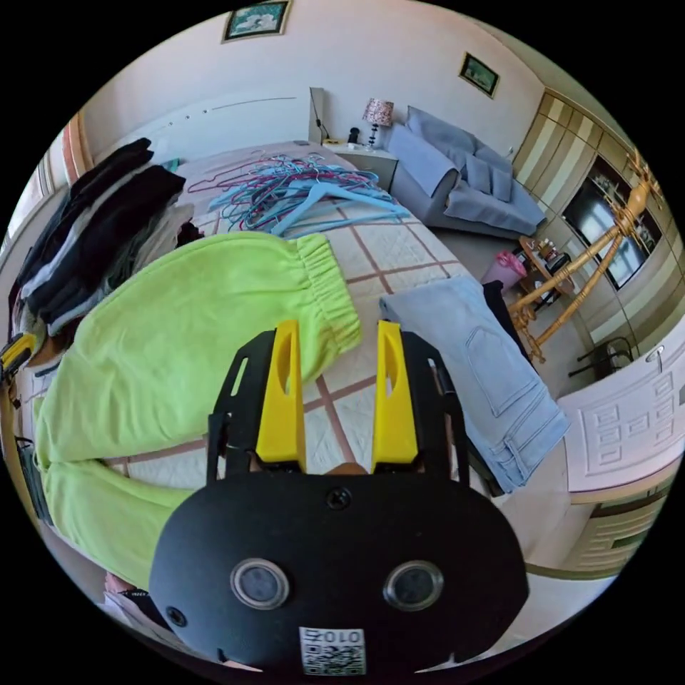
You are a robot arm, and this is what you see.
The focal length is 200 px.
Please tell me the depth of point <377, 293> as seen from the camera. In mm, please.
329 millimeters.
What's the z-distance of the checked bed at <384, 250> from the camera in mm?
387 millimeters.
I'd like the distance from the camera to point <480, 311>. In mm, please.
308 millimeters.
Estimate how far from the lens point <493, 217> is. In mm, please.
1173 millimeters.
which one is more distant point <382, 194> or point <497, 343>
Point <382, 194>.
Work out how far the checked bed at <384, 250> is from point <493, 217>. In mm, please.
1668 millimeters.
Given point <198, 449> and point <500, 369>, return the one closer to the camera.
Point <198, 449>.
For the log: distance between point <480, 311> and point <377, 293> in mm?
194 millimeters.
